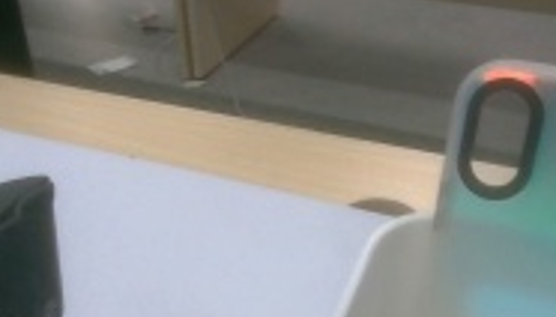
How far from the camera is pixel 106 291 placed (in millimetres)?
306

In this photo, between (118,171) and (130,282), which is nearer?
(130,282)

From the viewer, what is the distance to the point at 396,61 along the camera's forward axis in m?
1.98

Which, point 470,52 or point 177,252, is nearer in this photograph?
point 177,252

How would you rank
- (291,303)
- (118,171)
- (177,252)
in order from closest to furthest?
(291,303) < (177,252) < (118,171)

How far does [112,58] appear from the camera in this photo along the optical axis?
2.04 m

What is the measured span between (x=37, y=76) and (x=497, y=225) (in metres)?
1.94

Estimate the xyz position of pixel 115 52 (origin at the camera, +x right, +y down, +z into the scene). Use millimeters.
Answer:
(-520, -339, 2078)

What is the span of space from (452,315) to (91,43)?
2.10 m

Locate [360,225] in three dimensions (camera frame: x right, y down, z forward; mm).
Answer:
(43, 35, 341)

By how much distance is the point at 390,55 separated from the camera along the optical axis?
2.01m

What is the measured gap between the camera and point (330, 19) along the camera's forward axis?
7.399 ft

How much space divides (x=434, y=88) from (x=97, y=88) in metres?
0.96

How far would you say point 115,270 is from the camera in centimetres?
31.8

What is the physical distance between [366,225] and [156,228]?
11.0 centimetres

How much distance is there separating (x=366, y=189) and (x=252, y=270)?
0.11m

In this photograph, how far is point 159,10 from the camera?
2352 millimetres

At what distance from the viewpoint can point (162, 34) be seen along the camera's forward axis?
2187mm

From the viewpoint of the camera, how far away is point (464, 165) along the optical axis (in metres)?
0.17

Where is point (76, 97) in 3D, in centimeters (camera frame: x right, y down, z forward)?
(-15.9, -4.8, 51.1)

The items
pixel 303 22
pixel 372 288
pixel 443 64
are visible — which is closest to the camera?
pixel 372 288

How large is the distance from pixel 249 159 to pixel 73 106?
0.527ft

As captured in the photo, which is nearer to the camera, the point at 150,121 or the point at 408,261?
the point at 408,261
